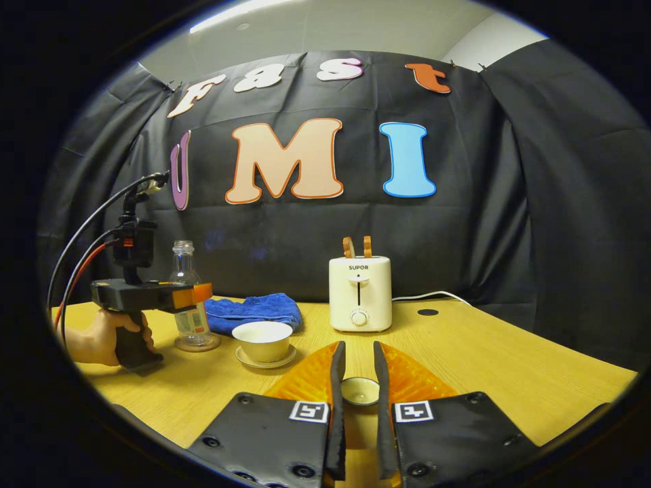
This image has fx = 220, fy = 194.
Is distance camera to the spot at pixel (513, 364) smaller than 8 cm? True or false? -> false
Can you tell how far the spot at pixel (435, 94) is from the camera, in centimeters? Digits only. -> 59.3
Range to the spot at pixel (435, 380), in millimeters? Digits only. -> 76
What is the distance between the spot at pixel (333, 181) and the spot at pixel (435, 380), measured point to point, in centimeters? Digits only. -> 63.5
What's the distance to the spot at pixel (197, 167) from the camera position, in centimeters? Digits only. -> 67.8
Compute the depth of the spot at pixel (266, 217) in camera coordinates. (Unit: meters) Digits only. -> 0.668
